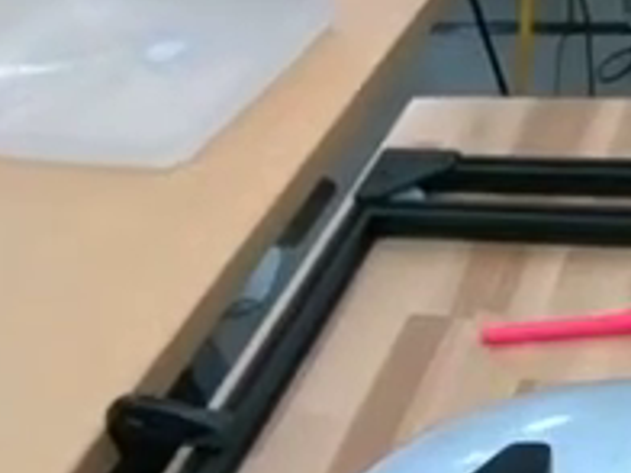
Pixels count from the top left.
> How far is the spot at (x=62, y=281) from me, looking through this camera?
roughly 67.4 centimeters
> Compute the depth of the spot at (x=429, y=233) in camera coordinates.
roughly 64.8 centimeters
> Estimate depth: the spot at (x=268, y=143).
roughly 73.1 centimeters
